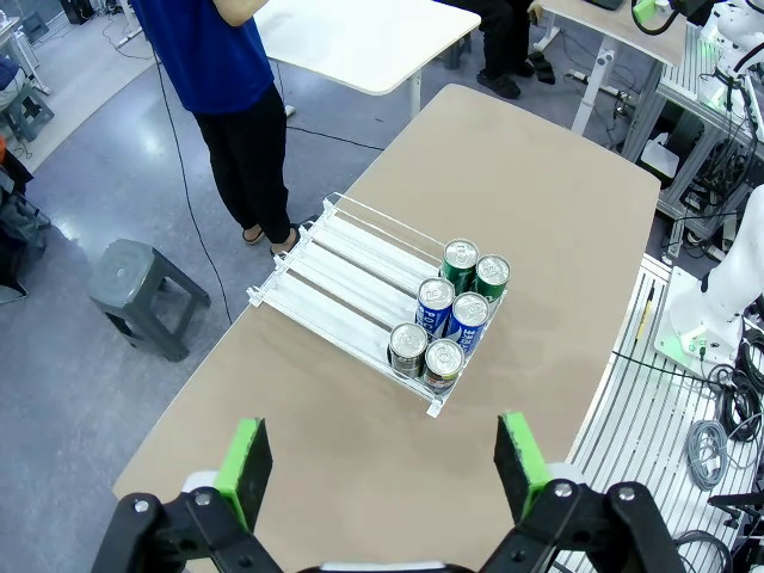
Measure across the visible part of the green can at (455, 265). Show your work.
Physical size ~ 4.8 cm
Edges: (442, 263), (475, 269)
Size in pixels = sqrt((475 - 442)**2 + (269 - 263)**2) = 34 px
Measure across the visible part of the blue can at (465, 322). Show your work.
Physical size ~ 4.8 cm
Edges: (450, 317), (483, 328)
Size in pixels = sqrt((483 - 450)**2 + (328 - 317)**2) = 35 px
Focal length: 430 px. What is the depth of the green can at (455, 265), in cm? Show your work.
Distance = focal length * physical size / size in pixels = 430 * 4.8 / 34 = 60.7 cm
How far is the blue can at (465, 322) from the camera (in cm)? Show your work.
Distance = focal length * physical size / size in pixels = 430 * 4.8 / 35 = 59.0 cm
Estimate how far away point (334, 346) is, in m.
0.705
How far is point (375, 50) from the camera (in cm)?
112.1
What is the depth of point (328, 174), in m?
2.112
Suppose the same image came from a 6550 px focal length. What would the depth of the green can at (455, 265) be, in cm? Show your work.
Distance = focal length * physical size / size in pixels = 6550 * 4.8 / 34 = 924.7 cm
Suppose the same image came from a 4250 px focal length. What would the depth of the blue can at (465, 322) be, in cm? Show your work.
Distance = focal length * physical size / size in pixels = 4250 * 4.8 / 35 = 582.9 cm
